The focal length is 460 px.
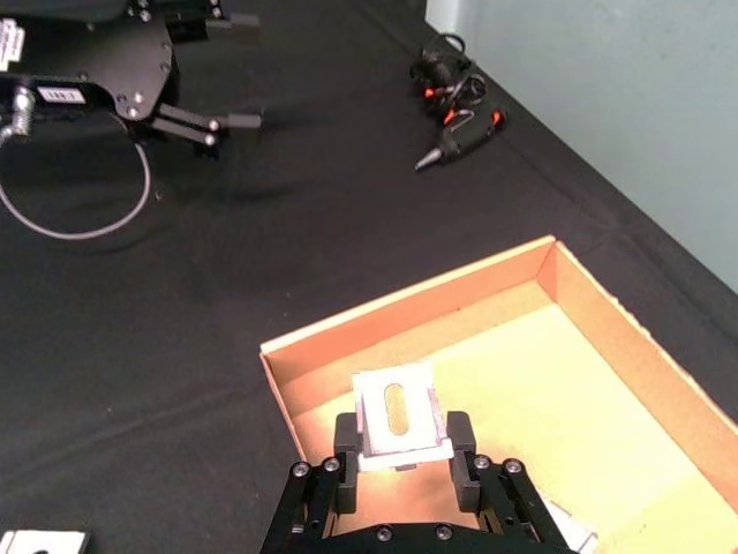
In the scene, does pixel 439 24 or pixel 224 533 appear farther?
pixel 439 24

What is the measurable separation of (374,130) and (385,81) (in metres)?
0.09

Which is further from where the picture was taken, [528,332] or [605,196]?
[605,196]

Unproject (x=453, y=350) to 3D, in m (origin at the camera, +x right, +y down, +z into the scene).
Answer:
(0.054, 0.045, 0.286)

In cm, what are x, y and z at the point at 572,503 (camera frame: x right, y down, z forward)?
(10.7, 11.8, 23.6)

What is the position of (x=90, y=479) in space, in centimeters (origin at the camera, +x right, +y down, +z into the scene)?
(-14.0, 10.2, 22.8)

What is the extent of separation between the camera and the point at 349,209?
0.36 m

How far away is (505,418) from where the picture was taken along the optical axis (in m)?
0.26

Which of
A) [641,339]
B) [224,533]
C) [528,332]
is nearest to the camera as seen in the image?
[224,533]

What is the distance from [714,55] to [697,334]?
1.392ft

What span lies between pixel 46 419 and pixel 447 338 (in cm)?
23.4

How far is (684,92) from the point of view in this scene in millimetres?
580

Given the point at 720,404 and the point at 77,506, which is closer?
the point at 77,506

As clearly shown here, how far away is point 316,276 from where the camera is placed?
0.32 m

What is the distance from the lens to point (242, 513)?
0.22 meters

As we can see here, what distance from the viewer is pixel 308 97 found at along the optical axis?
0.45 metres

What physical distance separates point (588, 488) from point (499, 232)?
0.19m

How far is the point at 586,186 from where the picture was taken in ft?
1.29

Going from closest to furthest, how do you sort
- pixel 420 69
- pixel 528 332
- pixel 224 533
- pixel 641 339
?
pixel 224 533
pixel 641 339
pixel 528 332
pixel 420 69

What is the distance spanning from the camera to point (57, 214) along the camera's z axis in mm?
333

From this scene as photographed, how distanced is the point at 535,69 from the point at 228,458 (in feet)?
2.67

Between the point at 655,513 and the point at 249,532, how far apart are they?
0.685 feet

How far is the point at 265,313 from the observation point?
0.968 feet
